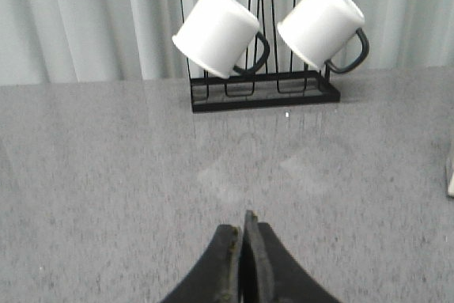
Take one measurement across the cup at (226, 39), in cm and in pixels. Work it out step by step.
Physical size ≈ 12.5 cm
Opposite edges: (189, 14), (263, 64)
Apparent size = √((263 - 189)² + (64 - 14)²) = 89 px
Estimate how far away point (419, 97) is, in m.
0.599
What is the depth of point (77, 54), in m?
0.715
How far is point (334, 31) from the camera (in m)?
0.515
